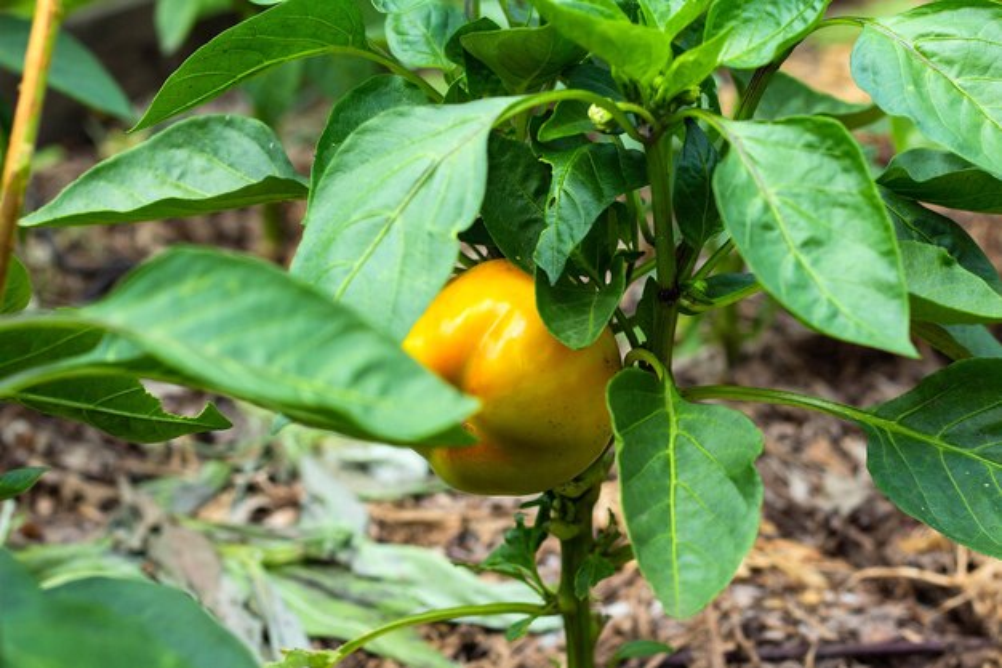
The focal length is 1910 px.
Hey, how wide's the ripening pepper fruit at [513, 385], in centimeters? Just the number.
7.5

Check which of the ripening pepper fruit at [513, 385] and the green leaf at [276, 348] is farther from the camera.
ripening pepper fruit

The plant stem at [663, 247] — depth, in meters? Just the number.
0.650

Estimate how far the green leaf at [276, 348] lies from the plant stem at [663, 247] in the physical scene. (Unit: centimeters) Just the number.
19.2

